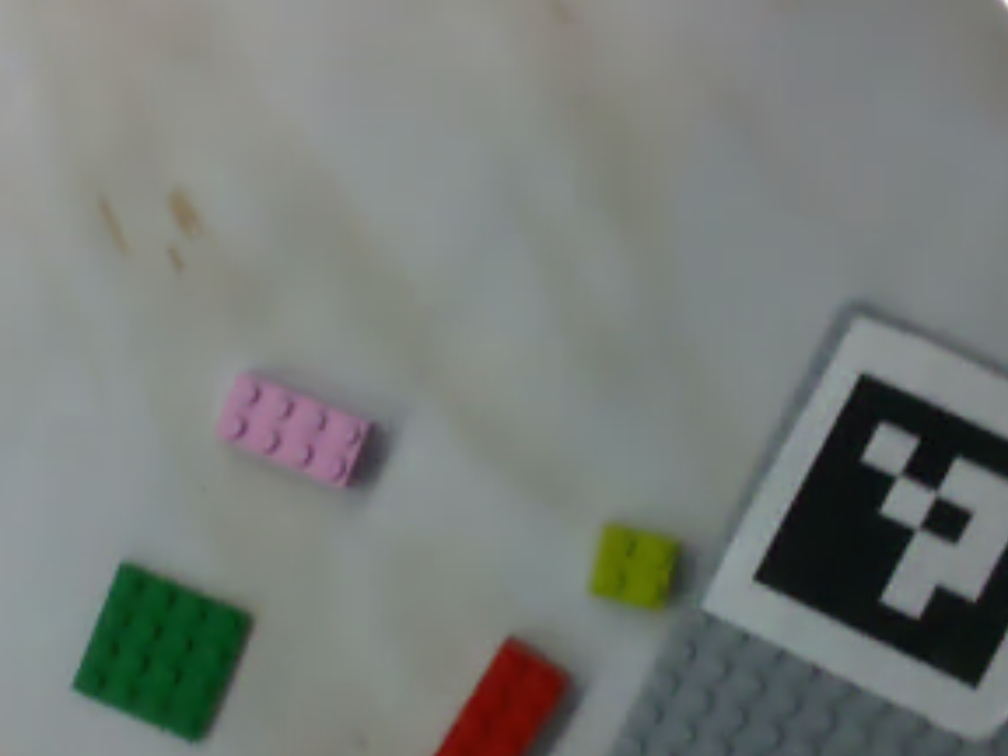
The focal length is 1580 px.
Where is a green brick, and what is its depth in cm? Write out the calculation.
Position in the image: (169, 638)
Edges: (95, 624), (230, 682)
Apparent size = sqrt((230 - 95)^2 + (682 - 624)^2) = 147 px
Real size: about 3.4 cm
Depth = focal length * real size / apparent size = 1580 * 3.4 / 147 = 36.5 cm
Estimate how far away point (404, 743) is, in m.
0.350
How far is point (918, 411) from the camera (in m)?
0.331
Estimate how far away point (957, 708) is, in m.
0.330
